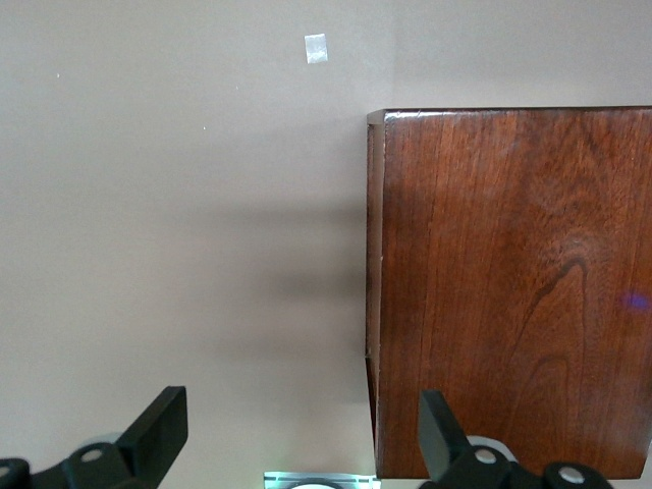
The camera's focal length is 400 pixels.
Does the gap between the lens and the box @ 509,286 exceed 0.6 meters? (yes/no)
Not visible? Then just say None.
No.

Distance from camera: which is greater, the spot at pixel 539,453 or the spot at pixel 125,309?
The farther one is the spot at pixel 125,309.

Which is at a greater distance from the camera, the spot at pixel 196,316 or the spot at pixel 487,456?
I'd go with the spot at pixel 196,316.

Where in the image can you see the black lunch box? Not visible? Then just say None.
None

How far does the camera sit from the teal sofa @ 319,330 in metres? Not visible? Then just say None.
None

